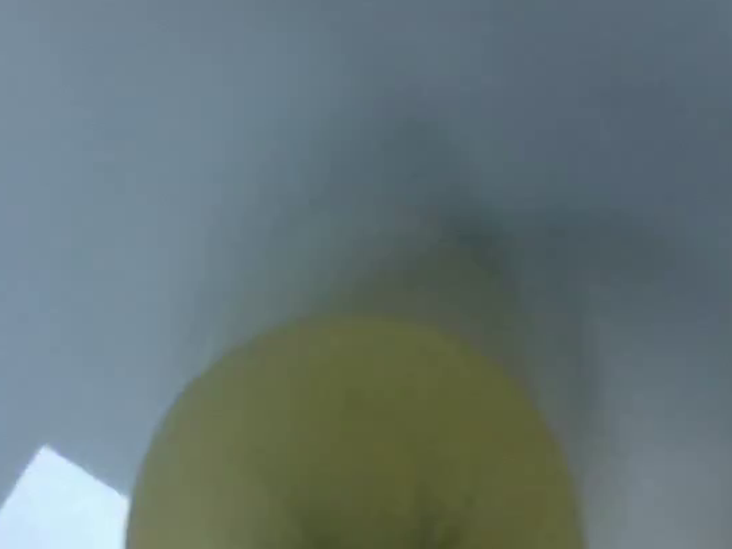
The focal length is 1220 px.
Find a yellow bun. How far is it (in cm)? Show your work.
Pixel: (356, 456)
Edge pixels: (127, 538), (578, 538)
Span in the image = 578 − 127 = 451 px
Actual span ≈ 5.0 cm
Distance = focal length × actual span ÷ span in the image = 1220 × 5.0 ÷ 451 = 13.5 cm
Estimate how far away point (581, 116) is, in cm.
14.0
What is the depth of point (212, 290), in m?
0.151
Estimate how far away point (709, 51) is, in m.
0.135
